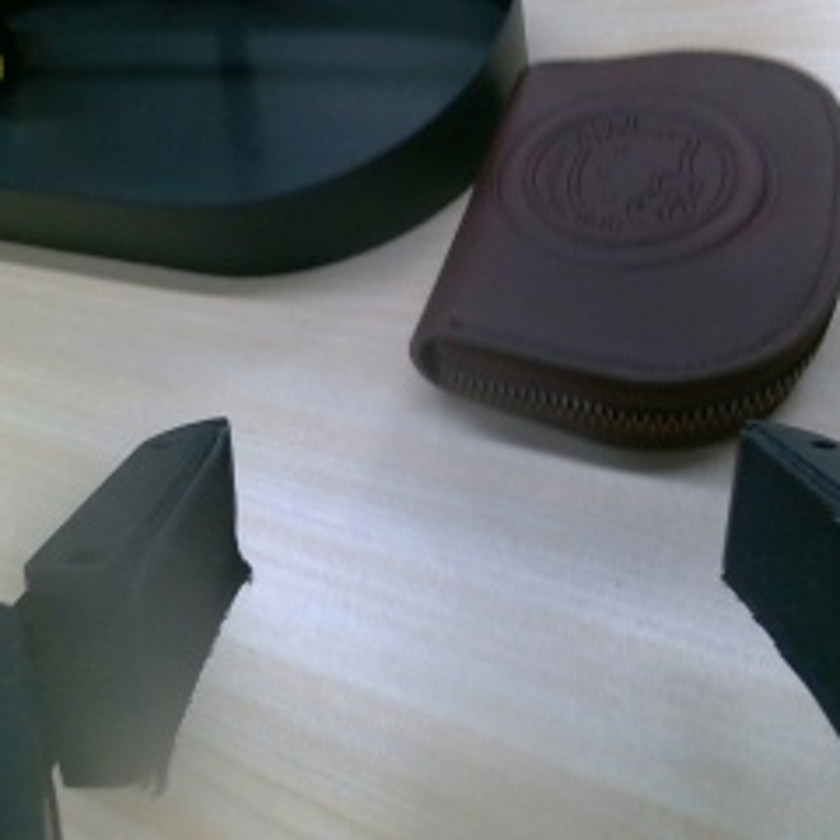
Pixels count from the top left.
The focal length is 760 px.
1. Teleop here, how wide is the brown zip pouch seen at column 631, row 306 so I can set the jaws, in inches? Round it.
3 in
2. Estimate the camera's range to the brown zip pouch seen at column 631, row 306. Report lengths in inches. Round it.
6 in
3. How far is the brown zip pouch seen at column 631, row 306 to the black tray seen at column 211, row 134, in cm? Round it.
17 cm
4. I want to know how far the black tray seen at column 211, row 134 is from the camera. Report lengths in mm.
265 mm
